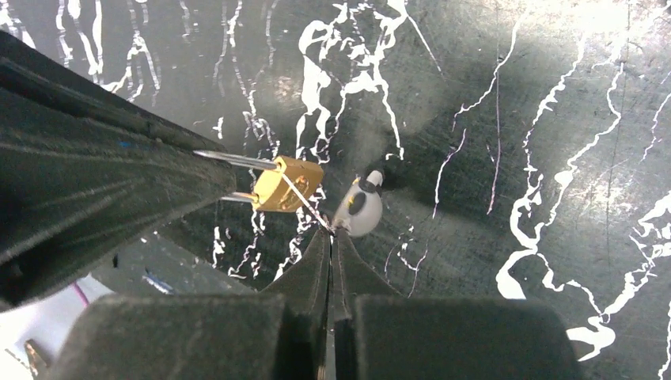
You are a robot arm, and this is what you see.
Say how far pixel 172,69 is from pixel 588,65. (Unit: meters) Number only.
0.251
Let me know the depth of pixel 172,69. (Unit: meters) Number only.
0.247
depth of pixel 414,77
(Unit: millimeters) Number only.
177
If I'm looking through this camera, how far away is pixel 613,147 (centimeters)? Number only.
15.1
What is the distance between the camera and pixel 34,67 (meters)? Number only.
0.090
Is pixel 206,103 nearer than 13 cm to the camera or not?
no
